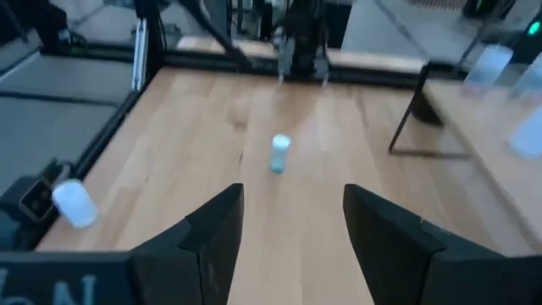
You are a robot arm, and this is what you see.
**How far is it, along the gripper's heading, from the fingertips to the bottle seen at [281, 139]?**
12.3 in.

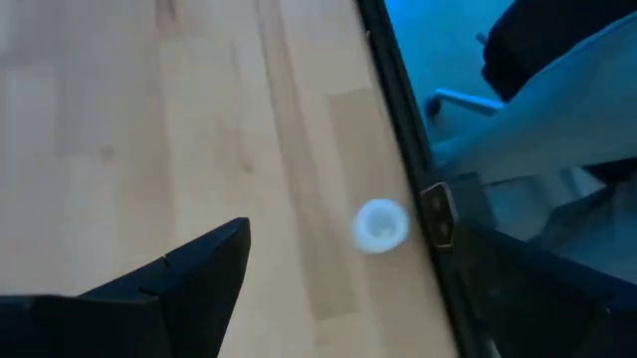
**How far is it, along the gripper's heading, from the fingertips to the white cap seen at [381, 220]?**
3.4 in.

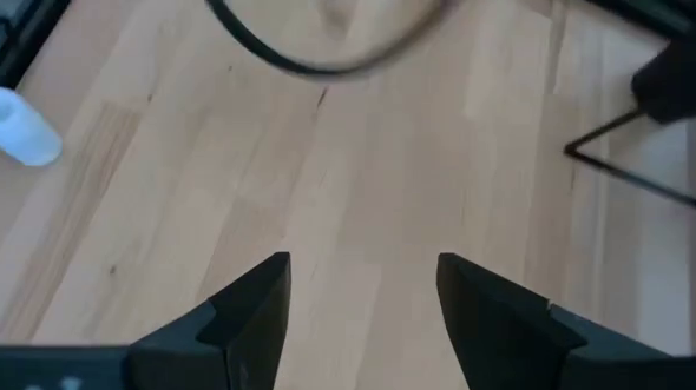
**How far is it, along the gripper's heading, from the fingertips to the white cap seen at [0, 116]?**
5.9 in.

